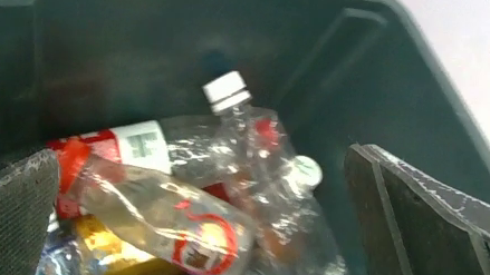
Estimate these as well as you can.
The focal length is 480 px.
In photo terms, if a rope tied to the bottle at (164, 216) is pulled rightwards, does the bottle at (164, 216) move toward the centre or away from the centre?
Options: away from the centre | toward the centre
toward the centre
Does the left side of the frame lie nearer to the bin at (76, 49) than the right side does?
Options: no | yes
yes
